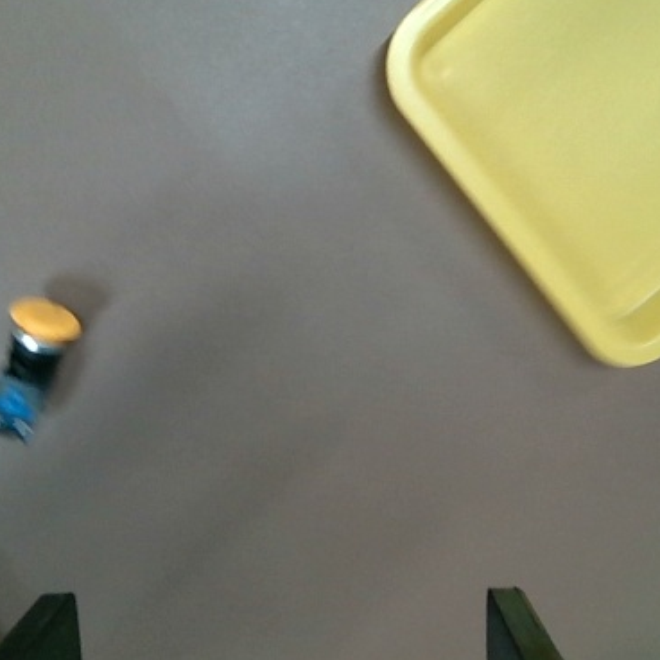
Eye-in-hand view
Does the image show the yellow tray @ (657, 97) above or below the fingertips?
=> above
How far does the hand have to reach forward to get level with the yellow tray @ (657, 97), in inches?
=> 10.9 inches
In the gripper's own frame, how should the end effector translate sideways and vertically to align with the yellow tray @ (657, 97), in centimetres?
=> 21.4 centimetres to the right and 18.3 centimetres up
